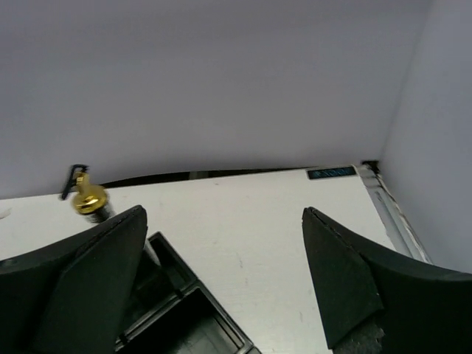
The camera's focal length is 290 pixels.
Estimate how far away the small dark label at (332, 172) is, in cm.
66.6
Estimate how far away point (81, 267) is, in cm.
8.6
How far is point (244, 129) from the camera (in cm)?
62.7
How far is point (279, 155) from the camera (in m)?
0.68
